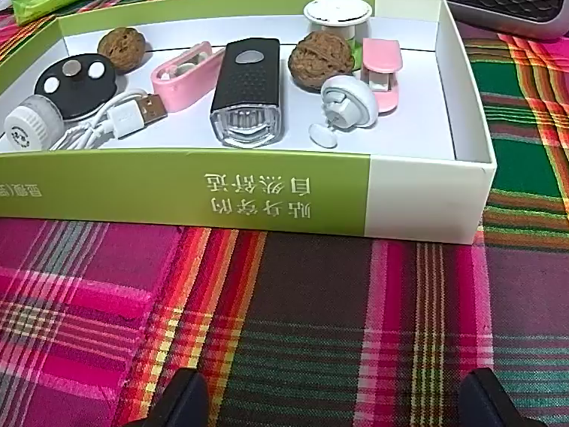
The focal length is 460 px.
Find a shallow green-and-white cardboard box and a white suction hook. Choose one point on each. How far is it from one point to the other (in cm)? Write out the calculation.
Shallow green-and-white cardboard box: pixel (198, 200), depth ≈ 14.7 cm
White suction hook: pixel (349, 104), depth ≈ 17.7 cm
Gap in the image plane ≈ 6.6 cm
Depth gap = 17.7 - 14.7 = 3.0 cm
Distance = √(gap in the image plane² + depth gap²) = √(6.6² + 3.0²) = 7.2 cm
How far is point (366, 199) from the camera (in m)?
0.14
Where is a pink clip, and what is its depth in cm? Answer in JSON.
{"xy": [181, 76], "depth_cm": 19.4}
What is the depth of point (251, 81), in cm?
18.0
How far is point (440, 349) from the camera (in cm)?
13.1
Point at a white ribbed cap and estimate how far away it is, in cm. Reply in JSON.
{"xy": [33, 126], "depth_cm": 17.4}
